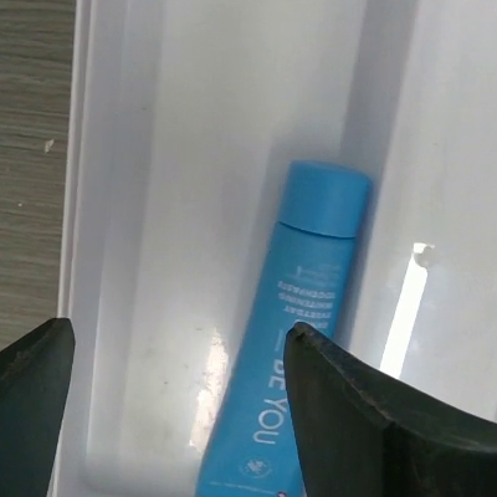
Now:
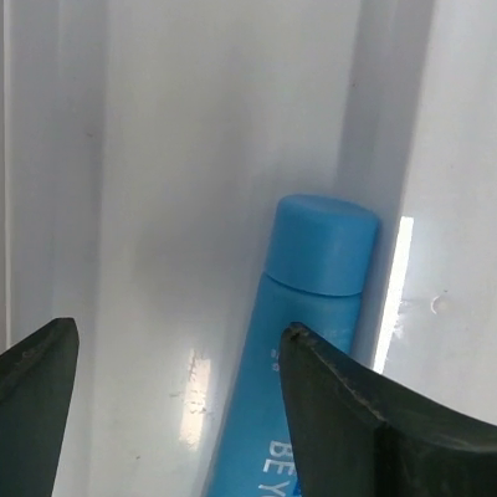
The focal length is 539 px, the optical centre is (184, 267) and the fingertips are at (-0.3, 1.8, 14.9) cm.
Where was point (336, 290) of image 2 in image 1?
[335, 231]
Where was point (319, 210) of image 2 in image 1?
[322, 168]
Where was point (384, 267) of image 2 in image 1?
[374, 223]
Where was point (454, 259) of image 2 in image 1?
[432, 220]
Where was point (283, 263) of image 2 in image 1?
[292, 210]
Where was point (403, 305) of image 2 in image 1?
[389, 257]
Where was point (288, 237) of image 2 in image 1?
[297, 191]
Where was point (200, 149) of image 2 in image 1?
[230, 121]
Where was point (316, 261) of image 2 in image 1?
[319, 207]
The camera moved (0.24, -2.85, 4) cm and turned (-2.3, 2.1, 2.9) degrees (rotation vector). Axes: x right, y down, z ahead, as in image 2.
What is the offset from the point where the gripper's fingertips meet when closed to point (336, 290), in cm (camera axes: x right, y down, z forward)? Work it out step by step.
Same point in image 1: (335, 231)
Lens distortion: small
Without the rotation = (335, 231) rotated by (2.3, -2.1, -2.9) degrees = (312, 203)
Parallax in y = 203 - 290 = -87 px
Pixels from centre = 203 - 267 = -64 px
Depth = (focal length * move down - pixels from centre * move ahead) / parallax = (539 * (-2.85) - (-64) * 4) / (-87) = (-1536.15 - (-256)) / (-87) = -1280.15 / (-87) = 14.7 cm
Right of the camera = (x - centre x) * depth / focal length = (336 - 184) * 14.7 / 539 = 4.1 cm
Down from the camera = (y - centre y) * depth / focal length = (290 - 267) * 14.7 / 539 = 0.6 cm
From the fingertips = (right, down, depth) - fingertips = (4.1, 0.6, 14.7) - (-0.3, 1.8, 14.9) = (4.4, -1.2, -0.2) cm
Would the fingertips close on that exact spot? maybe
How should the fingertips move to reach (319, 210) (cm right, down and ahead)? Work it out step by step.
Same point in image 1: (322, 168)
Lens distortion: small
Without the rotation = (322, 168) rotated by (2.3, -2.1, -2.9) degrees = (297, 140)
Parallax in y = 140 - 210 = -70 px
Pixels from centre = 140 - 267 = -127 px
Depth = (focal length * move down - pixels from centre * move ahead) / parallax = (539 * (-2.85) - (-127) * 4) / (-70) = (-1536.15 - (-508)) / (-70) = -1028.15 / (-70) = 14.7 cm
Right of the camera = (x - centre x) * depth / focal length = (319 - 184) * 14.7 / 539 = 3.7 cm
Down from the camera = (y - centre y) * depth / focal length = (210 - 267) * 14.7 / 539 = -1.6 cm
From the fingertips = (right, down, depth) - fingertips = (3.7, -1.6, 14.7) - (-0.3, 1.8, 14.9) = (4.0, -3.4, -0.2) cm
Would the fingertips close on that exact spot? no
